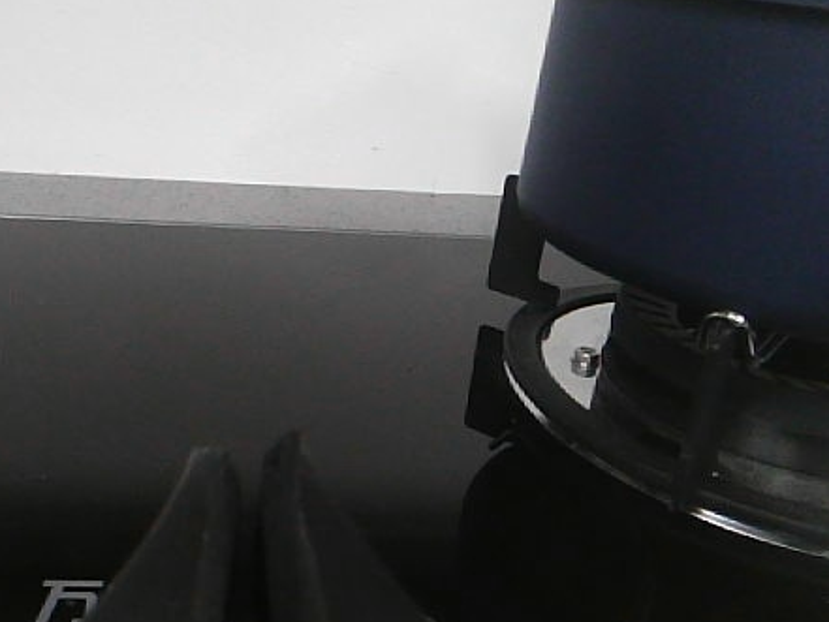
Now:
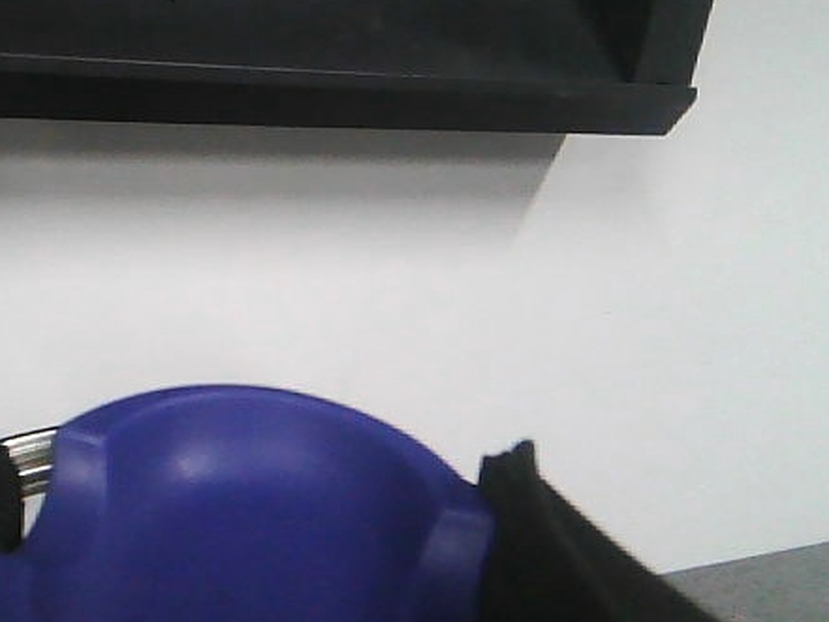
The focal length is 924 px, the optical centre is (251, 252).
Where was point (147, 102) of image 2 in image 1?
out of view
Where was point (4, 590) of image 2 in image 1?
on the gripper
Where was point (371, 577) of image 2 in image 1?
out of view
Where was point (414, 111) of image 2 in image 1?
out of view
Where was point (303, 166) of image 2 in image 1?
out of view
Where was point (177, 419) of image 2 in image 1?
out of view
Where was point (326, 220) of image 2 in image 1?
out of view
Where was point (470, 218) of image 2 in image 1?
out of view
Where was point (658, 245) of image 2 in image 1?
out of view
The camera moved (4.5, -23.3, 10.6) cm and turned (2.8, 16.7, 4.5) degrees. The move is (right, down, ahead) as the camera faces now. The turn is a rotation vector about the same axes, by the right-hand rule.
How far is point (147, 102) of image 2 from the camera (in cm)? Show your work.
Same point in image 1: out of view, so can't triangulate
Estimated depth ≈ 34.3 cm
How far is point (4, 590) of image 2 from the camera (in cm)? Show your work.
Same point in image 1: it moves with the camera, so can't triangulate
Estimated depth ≈ 9.5 cm
